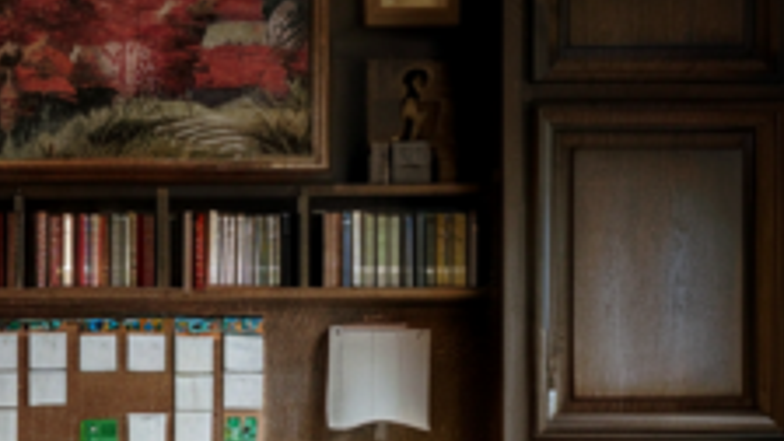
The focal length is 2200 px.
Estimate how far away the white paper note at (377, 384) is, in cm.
426.6
